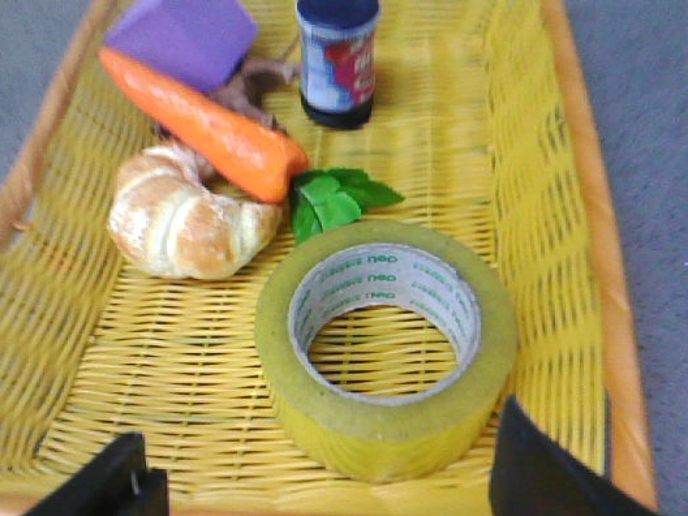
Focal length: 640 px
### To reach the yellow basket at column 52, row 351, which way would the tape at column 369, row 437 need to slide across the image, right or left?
left

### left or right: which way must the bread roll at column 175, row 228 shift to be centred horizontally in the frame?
right

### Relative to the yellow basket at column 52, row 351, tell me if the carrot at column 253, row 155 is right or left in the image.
right

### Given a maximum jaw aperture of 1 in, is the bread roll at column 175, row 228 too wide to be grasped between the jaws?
Yes.

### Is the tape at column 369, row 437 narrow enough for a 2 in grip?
No.

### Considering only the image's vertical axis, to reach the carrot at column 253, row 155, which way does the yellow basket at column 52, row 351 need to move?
up

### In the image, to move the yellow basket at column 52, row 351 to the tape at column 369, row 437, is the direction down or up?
down

